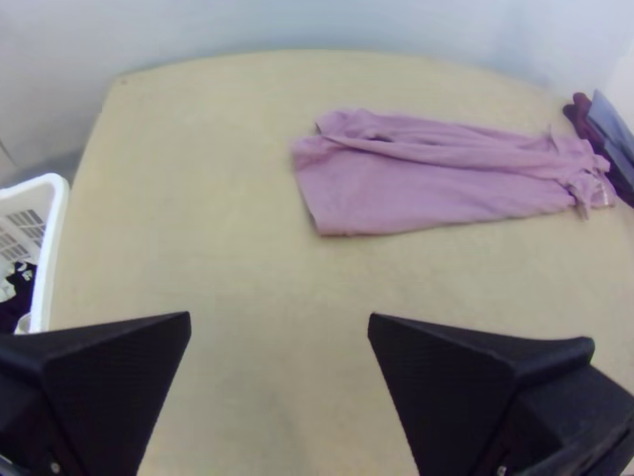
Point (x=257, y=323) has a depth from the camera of 24.7 centimetres.
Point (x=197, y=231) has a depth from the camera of 28.2 centimetres.
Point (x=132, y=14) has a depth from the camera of 32.7 centimetres.
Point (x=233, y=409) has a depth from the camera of 21.0 centimetres.
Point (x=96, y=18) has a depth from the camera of 30.1 centimetres.
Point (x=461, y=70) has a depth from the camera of 50.7 centimetres.
